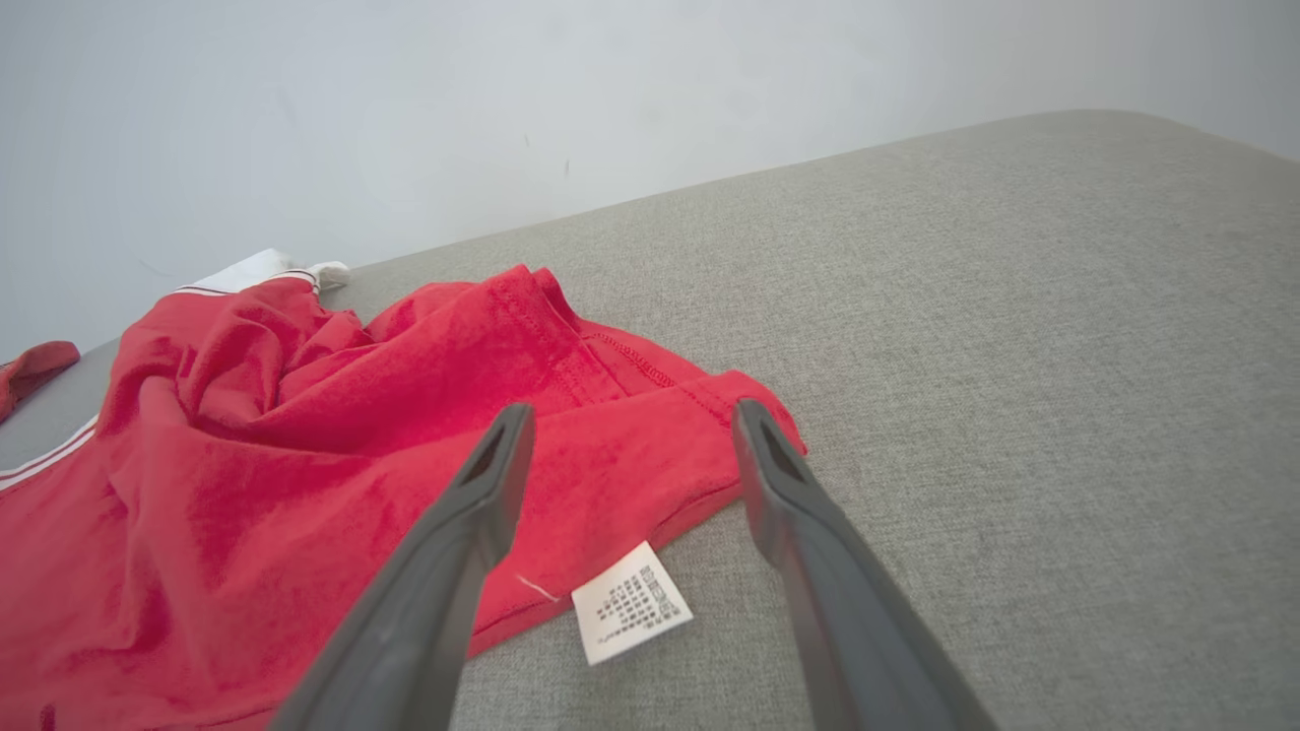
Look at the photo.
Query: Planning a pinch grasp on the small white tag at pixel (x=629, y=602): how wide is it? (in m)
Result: 0.029 meters
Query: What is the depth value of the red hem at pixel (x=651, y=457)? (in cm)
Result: 16.5 centimeters
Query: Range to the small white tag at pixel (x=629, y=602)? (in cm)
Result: 13.6 centimeters
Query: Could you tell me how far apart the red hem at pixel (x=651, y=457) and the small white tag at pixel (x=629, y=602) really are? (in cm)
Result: 4.7 centimeters
